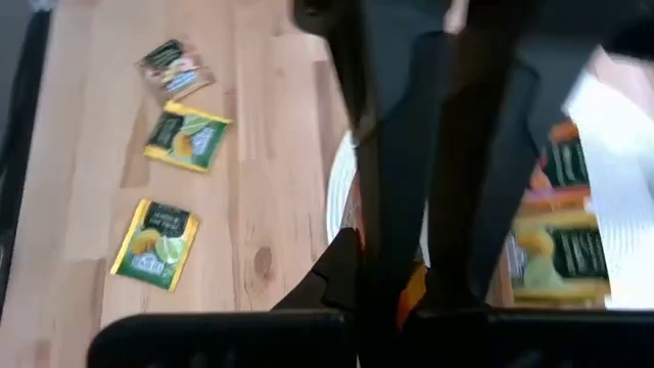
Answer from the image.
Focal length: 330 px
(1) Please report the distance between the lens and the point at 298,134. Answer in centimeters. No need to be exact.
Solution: Maybe 33cm.
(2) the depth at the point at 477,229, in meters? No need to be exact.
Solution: The depth is 0.08m.
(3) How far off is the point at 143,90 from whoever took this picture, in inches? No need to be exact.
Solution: Maybe 13in.
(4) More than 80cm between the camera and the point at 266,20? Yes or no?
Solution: No.
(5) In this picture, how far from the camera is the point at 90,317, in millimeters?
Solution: Close to 291mm.
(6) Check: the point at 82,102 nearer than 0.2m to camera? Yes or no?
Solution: No.
